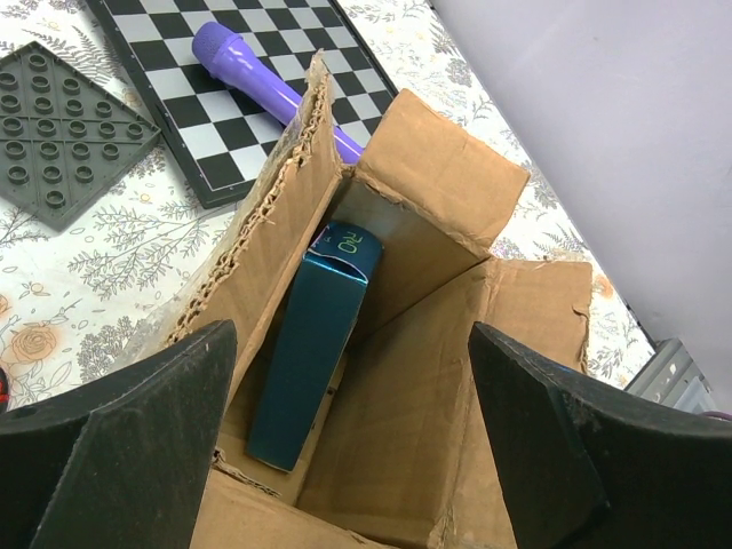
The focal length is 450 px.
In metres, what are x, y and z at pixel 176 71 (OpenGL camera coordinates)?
(-0.182, 0.210, -0.450)

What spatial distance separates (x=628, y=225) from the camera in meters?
0.68

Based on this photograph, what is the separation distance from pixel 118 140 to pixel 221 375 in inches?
13.76

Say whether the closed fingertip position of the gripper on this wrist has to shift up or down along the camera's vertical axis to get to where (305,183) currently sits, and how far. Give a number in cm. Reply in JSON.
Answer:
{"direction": "up", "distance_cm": 5.7}

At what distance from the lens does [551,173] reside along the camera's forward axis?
2.416 feet

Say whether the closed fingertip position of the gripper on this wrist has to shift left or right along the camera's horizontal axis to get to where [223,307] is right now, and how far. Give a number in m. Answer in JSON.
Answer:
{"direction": "left", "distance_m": 0.044}

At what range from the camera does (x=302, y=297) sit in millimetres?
258

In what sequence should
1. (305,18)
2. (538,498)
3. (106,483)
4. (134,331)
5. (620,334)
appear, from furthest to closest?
(620,334) > (305,18) > (134,331) > (538,498) > (106,483)

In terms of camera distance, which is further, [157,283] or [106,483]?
[157,283]

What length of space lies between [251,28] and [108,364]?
405 millimetres

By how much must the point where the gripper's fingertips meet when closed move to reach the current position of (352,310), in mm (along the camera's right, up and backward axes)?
(-1, 0, -108)

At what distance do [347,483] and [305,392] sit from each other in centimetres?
6.4

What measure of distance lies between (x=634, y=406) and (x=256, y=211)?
0.406 feet

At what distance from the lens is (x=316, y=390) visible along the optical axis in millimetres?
296

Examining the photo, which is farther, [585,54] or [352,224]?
[585,54]

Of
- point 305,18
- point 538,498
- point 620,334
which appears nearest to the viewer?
point 538,498

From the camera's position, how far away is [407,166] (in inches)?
9.58

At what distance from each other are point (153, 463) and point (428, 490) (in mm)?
151

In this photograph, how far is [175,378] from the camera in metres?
0.10

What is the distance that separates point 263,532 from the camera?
16.1cm

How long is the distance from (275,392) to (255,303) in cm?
13.9

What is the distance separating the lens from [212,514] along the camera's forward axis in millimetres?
156

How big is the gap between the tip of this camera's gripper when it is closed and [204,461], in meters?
0.06

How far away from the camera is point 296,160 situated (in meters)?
0.17

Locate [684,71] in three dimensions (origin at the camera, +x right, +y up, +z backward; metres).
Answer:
(0.420, 0.265, -0.568)

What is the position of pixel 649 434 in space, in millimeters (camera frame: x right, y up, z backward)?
(40, -21, -60)

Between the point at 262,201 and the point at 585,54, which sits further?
the point at 585,54
